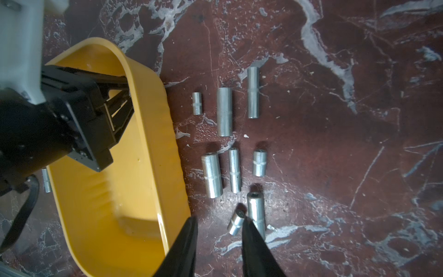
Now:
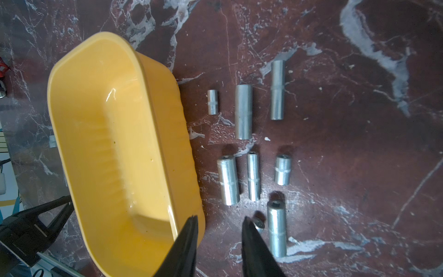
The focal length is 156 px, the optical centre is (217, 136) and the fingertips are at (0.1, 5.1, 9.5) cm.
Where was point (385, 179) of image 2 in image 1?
[342, 167]
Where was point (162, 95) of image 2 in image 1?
[150, 96]
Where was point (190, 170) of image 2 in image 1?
[177, 168]
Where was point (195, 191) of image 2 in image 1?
[181, 188]
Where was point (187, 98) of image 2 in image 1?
[174, 100]
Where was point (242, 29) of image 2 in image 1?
[222, 39]
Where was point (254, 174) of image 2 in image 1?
[235, 167]
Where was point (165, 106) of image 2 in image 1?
[152, 107]
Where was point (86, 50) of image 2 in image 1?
[74, 54]
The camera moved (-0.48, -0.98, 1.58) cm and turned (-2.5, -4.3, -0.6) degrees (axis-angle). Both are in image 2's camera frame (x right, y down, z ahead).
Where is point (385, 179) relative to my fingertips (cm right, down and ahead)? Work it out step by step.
Same point in image 1: (342, 167)
Lens distortion: small
With the camera's turn undone = (342, 167) rotated by (2.5, 4.3, 0.6) degrees = (361, 163)
Disparity in x = 361 − 385 = -24 px
Pixels from centre = 361 − 217 = 144 px
Depth = (focal length × move right − pixels from centre × move ahead) / disparity = (156 × (-0.48) − 144 × 1.58) / (-24) = (-74.88 − 227.52) / (-24) = -302.4 / (-24) = 12.6 cm
Right of the camera ≈ 13.6 cm
Down from the camera ≈ 3.3 cm
From the fingertips = (right, down, depth) − fingertips = (13.6, 3.3, 12.6) − (0.1, 5.1, 9.5) = (13.5, -1.8, 3.1) cm
Is that point where the fingertips would close? no
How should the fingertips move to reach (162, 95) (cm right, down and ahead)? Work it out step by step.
Same point in image 1: (150, 96)
Lens distortion: small
With the camera's turn undone = (150, 96) rotated by (2.5, 4.3, 0.6) degrees = (163, 89)
Disparity in y = 89 − 95 = -6 px, too small to triangulate
Estimated depth ≈ 14.7 cm
Right of the camera ≈ -5.2 cm
Down from the camera ≈ -3.6 cm
From the fingertips = (right, down, depth) − fingertips = (-5.2, -3.6, 14.7) − (0.1, 5.1, 9.5) = (-5.3, -8.7, 5.2) cm
Is that point where the fingertips would close? no
